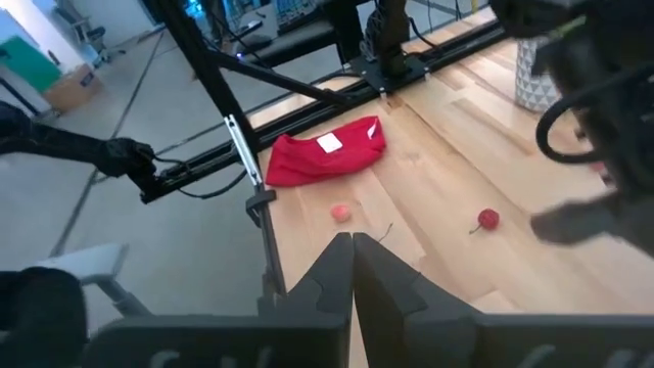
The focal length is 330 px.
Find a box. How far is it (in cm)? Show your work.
Location: (78, 86)
Endpoints: (51, 106), (94, 75)
Span in pixels = sqrt((94 - 51)**2 + (106 - 75)**2) = 53 px
True span ~ 70.1 cm
Distance from the camera = focal length * true span / span in pixels = 330 * 70.1 / 53 = 436.5 cm
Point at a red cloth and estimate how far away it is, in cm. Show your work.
Location: (302, 165)
Endpoints: (269, 165), (384, 139)
Span in pixels = sqrt((384 - 269)**2 + (165 - 139)**2) = 118 px
True span ~ 22.3 cm
Distance from the camera = focal length * true span / span in pixels = 330 * 22.3 / 118 = 62.4 cm
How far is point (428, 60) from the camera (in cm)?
75.7
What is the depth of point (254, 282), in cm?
151.6
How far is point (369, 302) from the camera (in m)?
0.082
